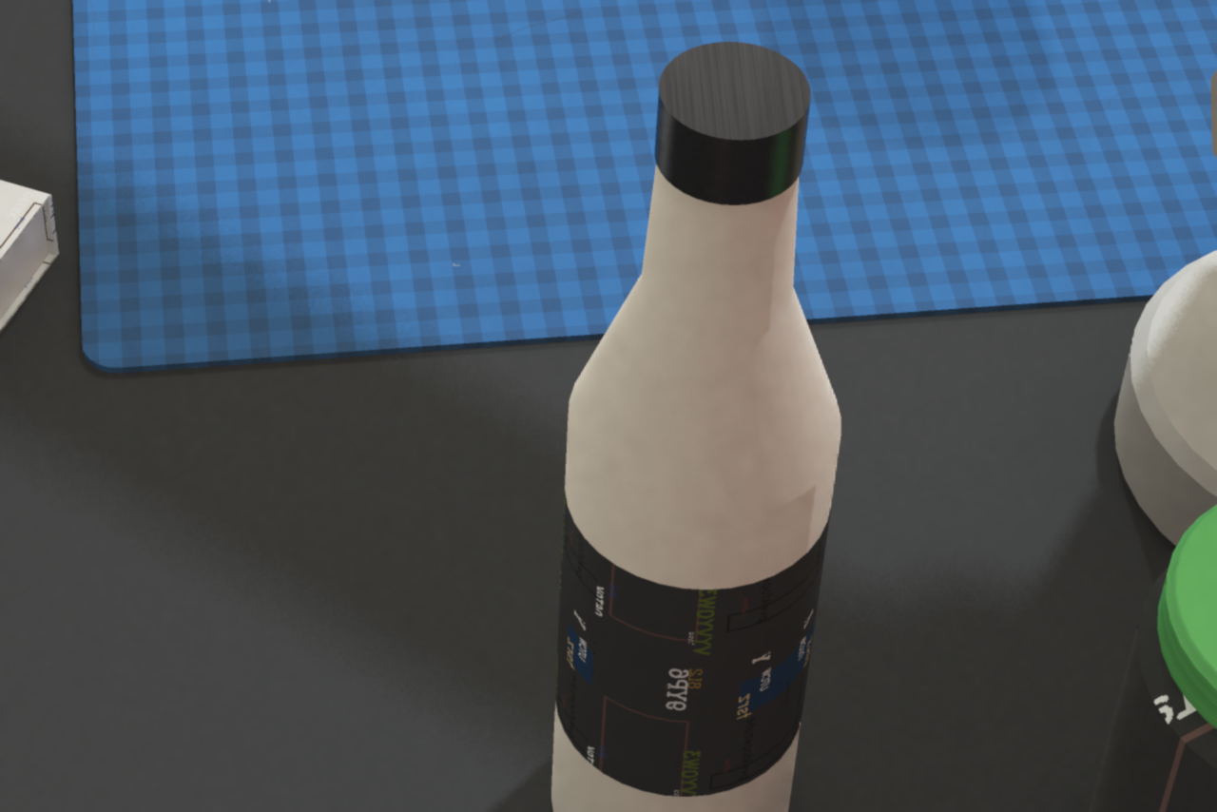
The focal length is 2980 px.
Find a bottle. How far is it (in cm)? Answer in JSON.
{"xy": [699, 472], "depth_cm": 62.7}
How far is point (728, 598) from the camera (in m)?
0.652
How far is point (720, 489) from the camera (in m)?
0.629
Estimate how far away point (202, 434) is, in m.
0.832
